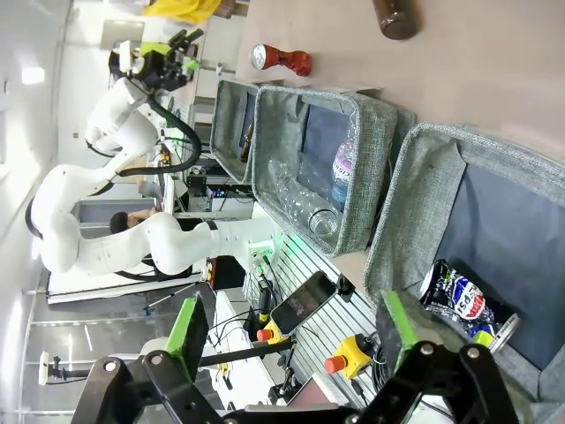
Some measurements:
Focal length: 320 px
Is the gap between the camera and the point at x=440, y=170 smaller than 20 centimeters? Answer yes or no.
No.
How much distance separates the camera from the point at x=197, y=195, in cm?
252.0 centimeters.
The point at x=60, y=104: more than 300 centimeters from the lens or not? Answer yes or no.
Yes.
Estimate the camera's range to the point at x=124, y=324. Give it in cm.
314.0 centimeters.
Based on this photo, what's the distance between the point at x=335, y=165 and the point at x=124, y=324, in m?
3.485 meters.
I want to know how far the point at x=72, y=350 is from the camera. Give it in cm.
269.1 centimeters.
